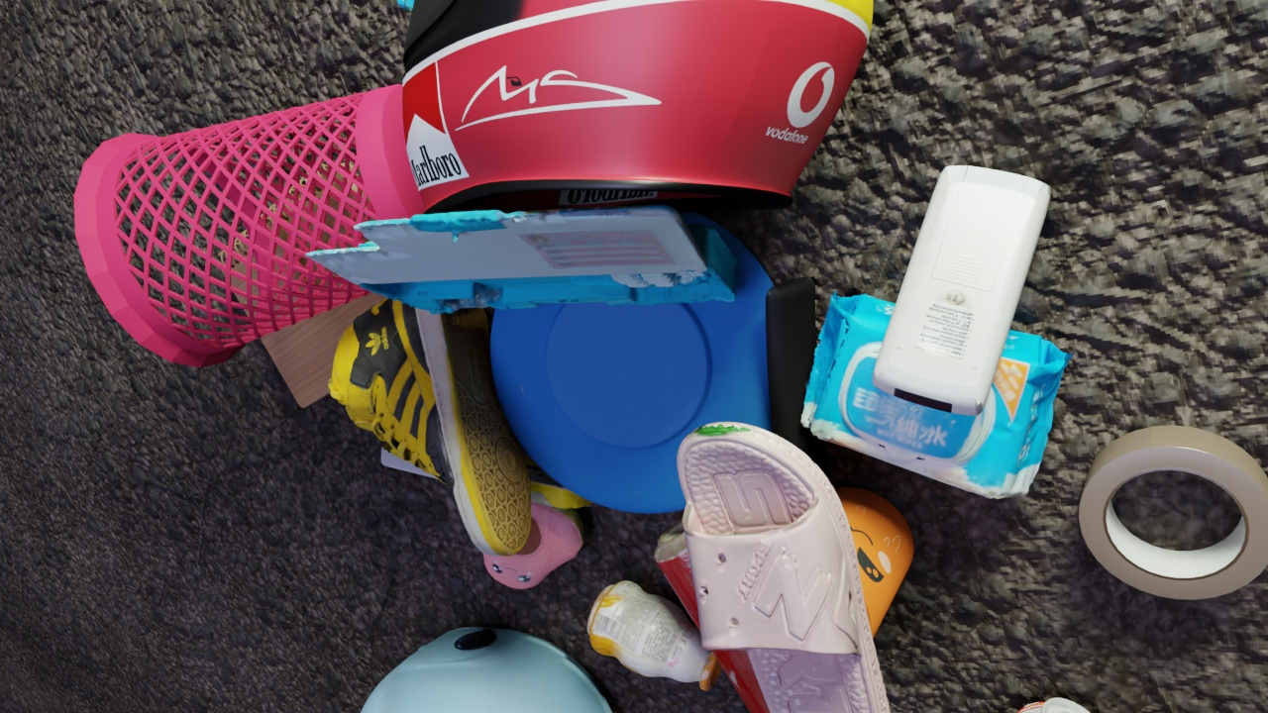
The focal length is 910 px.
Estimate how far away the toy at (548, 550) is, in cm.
76.8
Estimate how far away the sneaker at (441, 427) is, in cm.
69.3
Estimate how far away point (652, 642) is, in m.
0.692
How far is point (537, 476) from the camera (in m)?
0.729
